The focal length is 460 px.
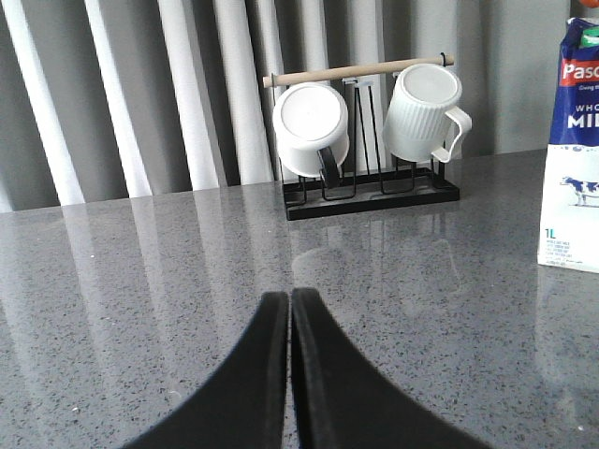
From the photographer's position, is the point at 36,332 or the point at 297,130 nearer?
the point at 36,332

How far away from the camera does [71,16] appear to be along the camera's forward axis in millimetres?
718

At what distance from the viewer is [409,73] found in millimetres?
556

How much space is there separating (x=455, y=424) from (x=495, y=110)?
663mm

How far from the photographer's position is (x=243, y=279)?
44.1 cm

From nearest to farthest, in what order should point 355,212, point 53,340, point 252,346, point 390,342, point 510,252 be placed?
point 252,346 < point 390,342 < point 53,340 < point 510,252 < point 355,212

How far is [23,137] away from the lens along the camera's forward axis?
30.59 inches

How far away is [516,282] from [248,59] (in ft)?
1.706

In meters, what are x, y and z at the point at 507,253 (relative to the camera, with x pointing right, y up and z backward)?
(0.197, -0.048, -0.438)

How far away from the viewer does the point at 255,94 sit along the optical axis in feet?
2.453

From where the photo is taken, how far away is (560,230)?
0.389 m

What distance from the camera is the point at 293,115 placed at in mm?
529

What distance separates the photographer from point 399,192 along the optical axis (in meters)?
0.617

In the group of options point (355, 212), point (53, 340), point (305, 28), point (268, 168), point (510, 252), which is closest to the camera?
point (53, 340)

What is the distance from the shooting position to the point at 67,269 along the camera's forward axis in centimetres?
51.4

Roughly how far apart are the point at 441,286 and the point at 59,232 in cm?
52.3

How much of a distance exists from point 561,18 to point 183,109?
617 mm

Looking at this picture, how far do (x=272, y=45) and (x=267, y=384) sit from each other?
2.288ft

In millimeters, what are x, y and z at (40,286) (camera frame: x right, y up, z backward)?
(-268, -86, -479)

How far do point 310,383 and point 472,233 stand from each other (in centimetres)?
45.5

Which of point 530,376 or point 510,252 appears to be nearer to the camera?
point 530,376

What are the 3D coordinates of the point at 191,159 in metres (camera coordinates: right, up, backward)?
(-0.183, 0.075, -0.773)

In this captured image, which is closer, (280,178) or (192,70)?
(192,70)
